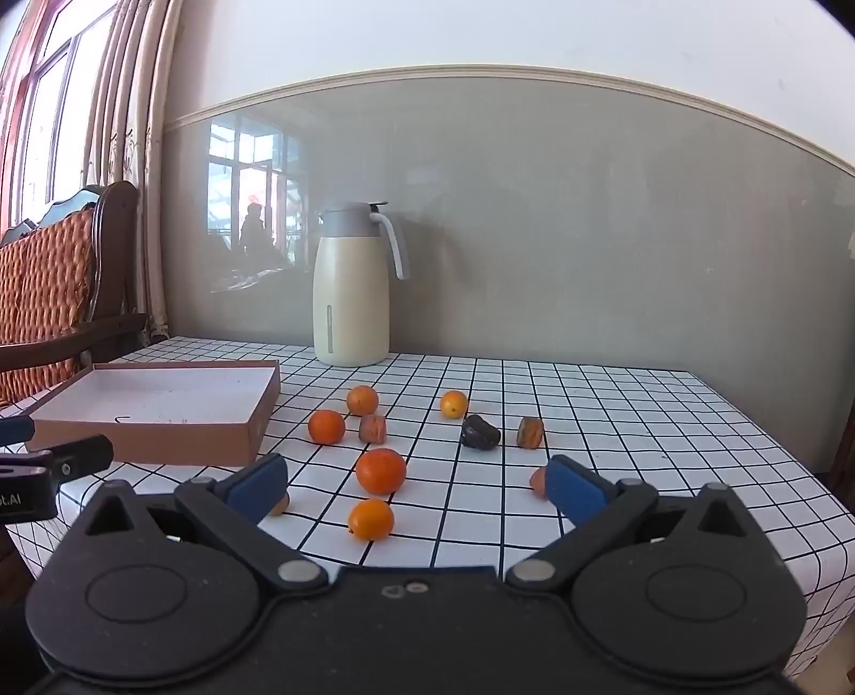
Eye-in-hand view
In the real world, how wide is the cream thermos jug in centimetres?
~12.8 centimetres.
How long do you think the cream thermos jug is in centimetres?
~27.1 centimetres.
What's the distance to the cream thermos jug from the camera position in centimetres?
~62.6 centimetres.
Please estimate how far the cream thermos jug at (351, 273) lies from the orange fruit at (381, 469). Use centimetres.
~39.1 centimetres.
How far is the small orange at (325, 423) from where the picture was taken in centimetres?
~40.5 centimetres.
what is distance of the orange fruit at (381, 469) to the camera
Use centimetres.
~32.1 centimetres.
